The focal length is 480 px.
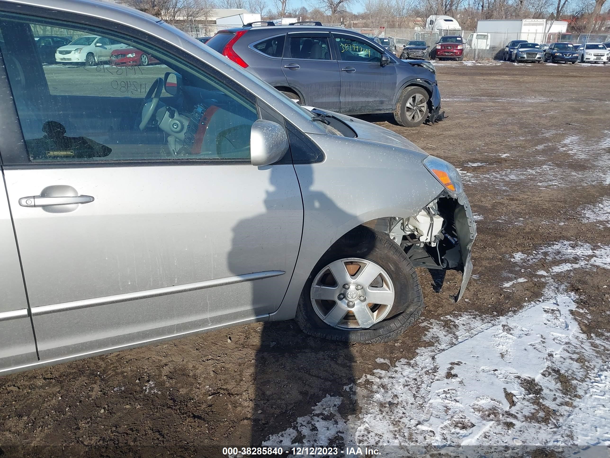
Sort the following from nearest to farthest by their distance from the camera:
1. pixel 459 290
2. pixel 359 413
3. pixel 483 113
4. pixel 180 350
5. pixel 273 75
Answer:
pixel 359 413 → pixel 180 350 → pixel 459 290 → pixel 273 75 → pixel 483 113

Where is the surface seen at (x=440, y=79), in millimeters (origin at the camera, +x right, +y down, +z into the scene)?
(6073, -6687, 21250)

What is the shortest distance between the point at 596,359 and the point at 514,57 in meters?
35.3

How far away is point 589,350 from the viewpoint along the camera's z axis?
2.97 m

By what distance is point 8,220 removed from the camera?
6.75ft

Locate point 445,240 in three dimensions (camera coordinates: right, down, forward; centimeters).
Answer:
(104, 8, 350)

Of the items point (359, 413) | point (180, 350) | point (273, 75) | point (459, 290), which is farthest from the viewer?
point (273, 75)

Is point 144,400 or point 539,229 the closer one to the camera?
point 144,400

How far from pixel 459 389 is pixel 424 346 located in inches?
17.1

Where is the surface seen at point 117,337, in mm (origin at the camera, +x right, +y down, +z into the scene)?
(-970, 559, 2453)

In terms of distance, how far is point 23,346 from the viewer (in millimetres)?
2262

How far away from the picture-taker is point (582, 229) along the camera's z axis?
4785mm

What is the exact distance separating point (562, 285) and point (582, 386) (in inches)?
49.7

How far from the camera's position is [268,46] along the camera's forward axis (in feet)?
27.6

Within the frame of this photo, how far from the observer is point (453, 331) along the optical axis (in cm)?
320

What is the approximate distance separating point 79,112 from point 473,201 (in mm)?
4499

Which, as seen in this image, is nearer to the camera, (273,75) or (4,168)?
(4,168)

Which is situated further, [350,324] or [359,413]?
[350,324]

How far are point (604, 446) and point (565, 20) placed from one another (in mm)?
75433

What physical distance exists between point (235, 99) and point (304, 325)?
4.71 feet

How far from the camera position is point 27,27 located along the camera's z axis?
217 centimetres

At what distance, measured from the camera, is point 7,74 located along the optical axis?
2.12 meters

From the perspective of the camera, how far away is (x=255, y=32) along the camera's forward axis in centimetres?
829
